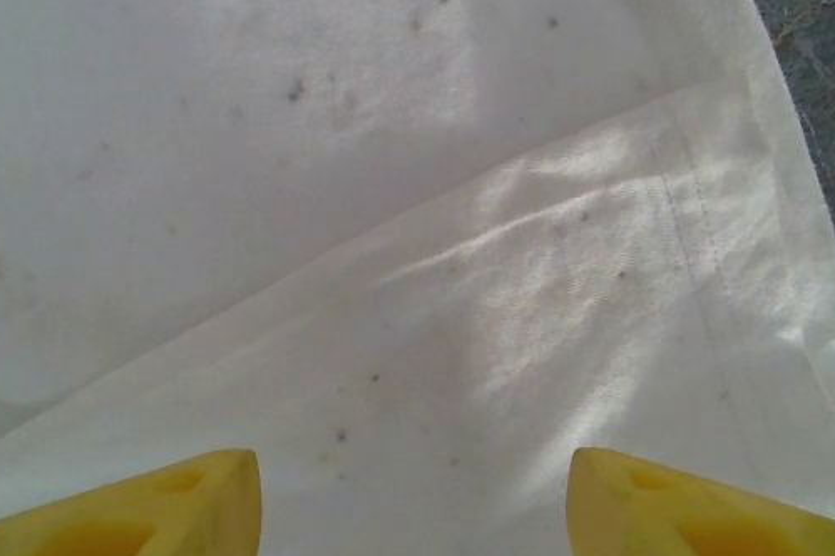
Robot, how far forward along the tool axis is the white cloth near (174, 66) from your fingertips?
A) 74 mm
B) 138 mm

A

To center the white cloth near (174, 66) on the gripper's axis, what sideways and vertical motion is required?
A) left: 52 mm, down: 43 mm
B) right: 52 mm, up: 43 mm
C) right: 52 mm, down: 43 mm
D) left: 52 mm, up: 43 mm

D

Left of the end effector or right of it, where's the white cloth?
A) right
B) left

B

